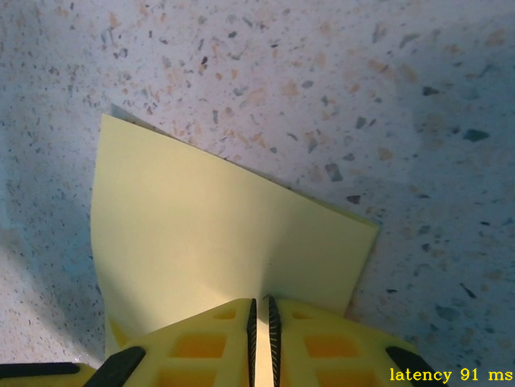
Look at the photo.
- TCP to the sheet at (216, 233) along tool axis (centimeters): 1.4
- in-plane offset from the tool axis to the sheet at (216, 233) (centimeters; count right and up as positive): -1.4, 1.9
